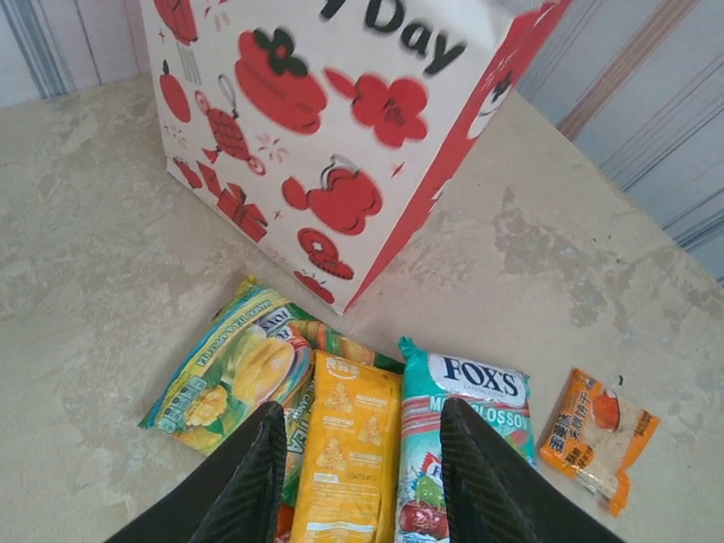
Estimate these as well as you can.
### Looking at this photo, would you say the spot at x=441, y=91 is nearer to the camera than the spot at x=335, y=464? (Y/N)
Y.

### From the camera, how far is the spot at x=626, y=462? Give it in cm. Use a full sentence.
The spot at x=626, y=462 has a depth from the camera of 36.2 cm.

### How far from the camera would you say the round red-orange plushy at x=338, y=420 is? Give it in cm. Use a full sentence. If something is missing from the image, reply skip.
skip

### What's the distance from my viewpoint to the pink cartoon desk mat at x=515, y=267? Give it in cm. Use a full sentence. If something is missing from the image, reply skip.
skip

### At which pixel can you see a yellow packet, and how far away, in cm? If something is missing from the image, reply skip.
x=345, y=453, 28.5 cm

